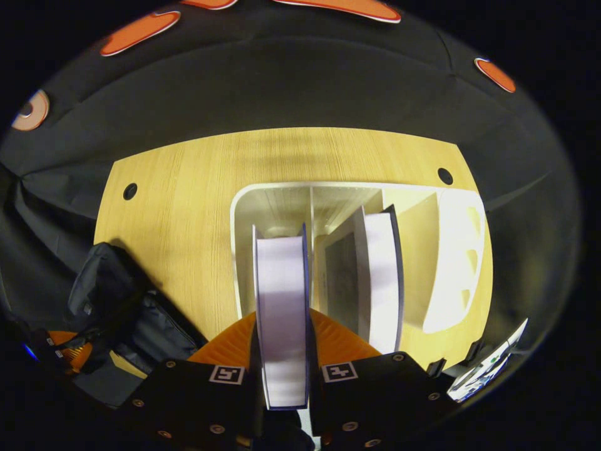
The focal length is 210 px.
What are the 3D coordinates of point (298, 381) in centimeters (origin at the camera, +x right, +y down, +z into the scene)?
(0.4, 12.5, 10.2)

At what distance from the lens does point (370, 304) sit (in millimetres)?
134

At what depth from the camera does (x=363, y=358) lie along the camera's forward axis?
0.070 m

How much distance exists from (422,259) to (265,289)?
23.0 cm

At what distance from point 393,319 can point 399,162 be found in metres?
0.427

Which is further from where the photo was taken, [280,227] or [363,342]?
[280,227]

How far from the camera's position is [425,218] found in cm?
23.6

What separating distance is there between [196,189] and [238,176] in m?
0.105

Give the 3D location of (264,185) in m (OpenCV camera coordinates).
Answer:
(-0.036, -0.046, 0.196)

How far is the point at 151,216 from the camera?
38.6 centimetres

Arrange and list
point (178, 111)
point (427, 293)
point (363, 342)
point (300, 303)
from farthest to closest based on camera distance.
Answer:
point (178, 111)
point (427, 293)
point (300, 303)
point (363, 342)

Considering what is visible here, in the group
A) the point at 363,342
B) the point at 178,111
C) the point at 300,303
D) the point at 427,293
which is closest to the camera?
the point at 363,342

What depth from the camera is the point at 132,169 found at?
1.378 feet

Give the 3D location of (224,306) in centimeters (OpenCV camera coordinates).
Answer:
(-14.4, 18.0, 34.2)

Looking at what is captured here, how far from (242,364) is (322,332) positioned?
0.053 metres

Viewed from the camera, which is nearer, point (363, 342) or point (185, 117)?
point (363, 342)

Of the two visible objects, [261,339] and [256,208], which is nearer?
[261,339]

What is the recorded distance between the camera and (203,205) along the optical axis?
0.393 m

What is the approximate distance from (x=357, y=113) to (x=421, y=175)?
0.229 m

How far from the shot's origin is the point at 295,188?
0.206m

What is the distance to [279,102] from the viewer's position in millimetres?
321

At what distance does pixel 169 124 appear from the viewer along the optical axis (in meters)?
0.323

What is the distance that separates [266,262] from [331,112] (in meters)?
0.399
